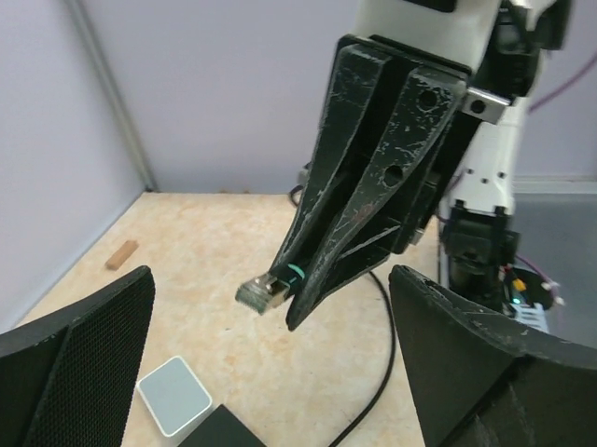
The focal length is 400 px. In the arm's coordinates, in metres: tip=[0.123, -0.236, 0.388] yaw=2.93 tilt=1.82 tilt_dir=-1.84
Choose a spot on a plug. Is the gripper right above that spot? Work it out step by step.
Plug: pixel (263, 293)
Where the gripper would land: (275, 287)
Error right in the picture ≈ -0.004 m
Error up in the picture ≈ -0.007 m
Picture right, in the arm's axes = (cos(yaw), sin(yaw)) = (cos(2.93), sin(2.93)) = (-0.978, 0.210)
Picture up, in the arm's axes = (-sin(yaw), cos(yaw)) = (-0.210, -0.978)
Move = error right × picture right + error up × picture up = -0.004 × (-0.978, 0.210) + (-0.007) × (-0.210, -0.978) = (0.005, 0.006) m
Goal = tip + move = (0.123, -0.236) + (0.005, 0.006) = (0.128, -0.230) m
Distance to move = √(0.005² + 0.006²) = 0.008 m
Lined up (within 0.02 m)? 0.008 < 0.02, so yes
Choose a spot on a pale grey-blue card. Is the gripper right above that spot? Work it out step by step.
Pale grey-blue card: pixel (173, 396)
Where the gripper would land: (275, 287)
Error right in the picture ≈ -0.205 m
Error up in the picture ≈ 0.188 m (as if seen from straight overhead; perspective puts the point's pixel below the landing spot)
Picture right, in the arm's axes = (cos(yaw), sin(yaw)) = (cos(2.93), sin(2.93)) = (-0.978, 0.210)
Picture up, in the arm's axes = (-sin(yaw), cos(yaw)) = (-0.210, -0.978)
Move = error right × picture right + error up × picture up = -0.205 × (-0.978, 0.210) + 0.188 × (-0.210, -0.978) = (0.161, -0.227) m
Goal = tip + move = (0.123, -0.236) + (0.161, -0.227) = (0.284, -0.463) m
Distance to move = √(0.161² + (-0.227)²) = 0.278 m
Lined up (within 0.02 m)? 0.278 ≥ 0.02, so no
